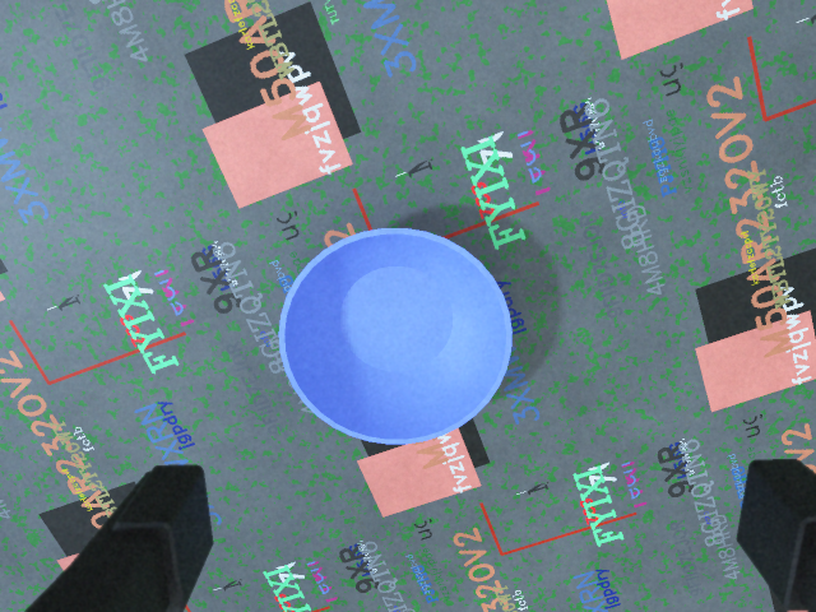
sideways + vertical offset from gripper axis to pixel [123, 207]
A: right 16.5 centimetres / up 1.2 centimetres
B: left 16.5 centimetres / up 1.2 centimetres
B: left 16.5 centimetres / up 1.2 centimetres
image from the wrist: is it up or down to get on pixel [35, 52]
A: up
B: down
A: up
Would moving the gripper 13 centimetres in its pointing direction leave it still before pixel [35, 52]?
A: Yes
B: No
A: Yes
What distance separates the bowl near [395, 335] from the camera?
A: 36.7 centimetres
B: 57.5 centimetres
C: 15.0 centimetres
D: 23.4 centimetres
A: 36.7 centimetres
How far is pixel [446, 301] from my fingertips?
A: 24.3 centimetres
B: 14.6 centimetres
C: 40.3 centimetres
D: 8.8 centimetres
A: 24.3 centimetres
Compared with the jaws, is the bowl on the left or the right?
A: left
B: right
A: left
left/right distance from the fingertips to pixel [35, 52]
A: left 19.7 centimetres
B: right 19.7 centimetres
A: left 19.7 centimetres
